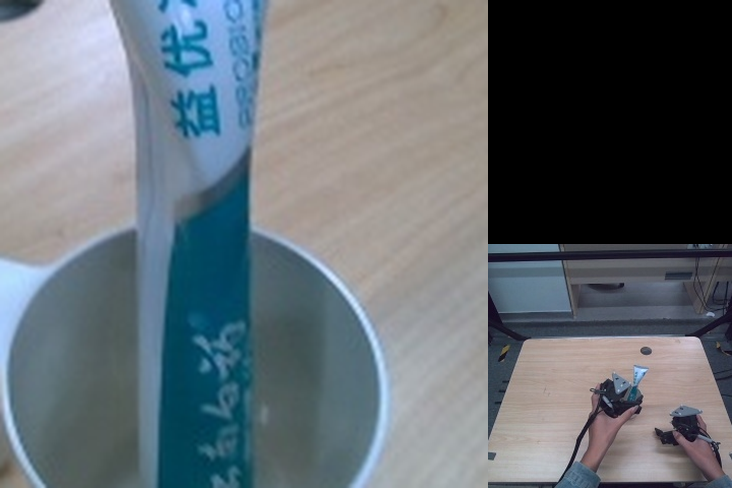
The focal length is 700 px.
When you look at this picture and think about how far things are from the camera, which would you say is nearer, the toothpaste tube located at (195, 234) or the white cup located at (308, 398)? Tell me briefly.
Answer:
The toothpaste tube, it seems.
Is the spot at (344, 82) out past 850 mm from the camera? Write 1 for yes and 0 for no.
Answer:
0
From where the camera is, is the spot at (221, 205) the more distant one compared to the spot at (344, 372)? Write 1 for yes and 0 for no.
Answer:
0
